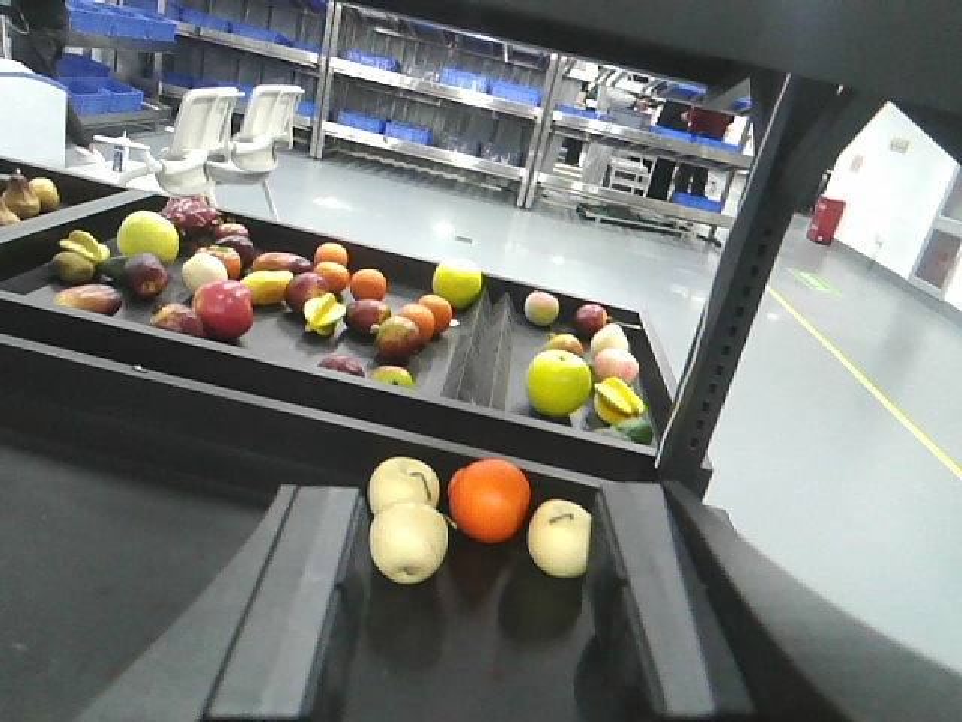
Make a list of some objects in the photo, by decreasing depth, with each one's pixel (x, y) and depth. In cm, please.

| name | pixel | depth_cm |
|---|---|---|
| white high chair | [251, 157] | 352.2 |
| white high chair | [202, 128] | 283.7 |
| orange fruit | [328, 251] | 158.8 |
| green apple | [459, 282] | 157.0 |
| orange fruit | [337, 276] | 149.9 |
| orange fruit | [366, 283] | 148.2 |
| orange fruit | [438, 306] | 139.5 |
| green apple | [140, 230] | 135.4 |
| orange fruit | [421, 315] | 133.3 |
| black divided tray | [471, 379] | 122.2 |
| green apple | [559, 382] | 116.7 |
| red apple | [224, 310] | 115.8 |
| green apple | [400, 479] | 83.0 |
| orange fruit | [489, 498] | 82.3 |
| green apple | [558, 530] | 80.3 |
| green apple | [408, 542] | 74.0 |

